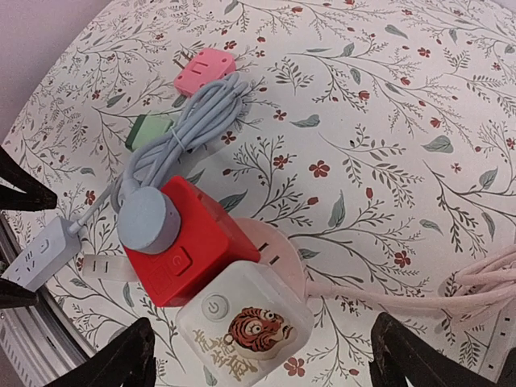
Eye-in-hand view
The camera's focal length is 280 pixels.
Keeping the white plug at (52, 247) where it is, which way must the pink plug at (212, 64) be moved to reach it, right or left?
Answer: left
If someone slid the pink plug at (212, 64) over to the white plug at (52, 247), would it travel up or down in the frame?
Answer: down
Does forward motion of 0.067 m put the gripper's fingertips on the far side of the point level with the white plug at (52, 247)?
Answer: No.
